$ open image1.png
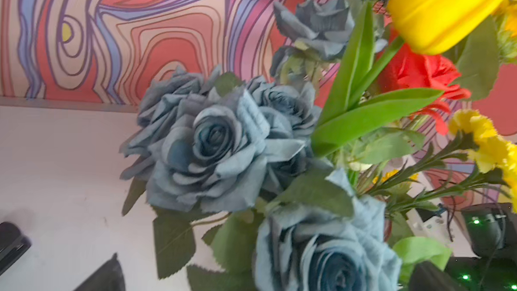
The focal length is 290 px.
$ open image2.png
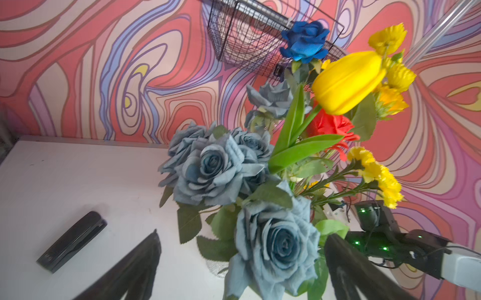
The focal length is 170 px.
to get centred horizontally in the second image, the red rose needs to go left.
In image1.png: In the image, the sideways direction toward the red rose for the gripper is right.
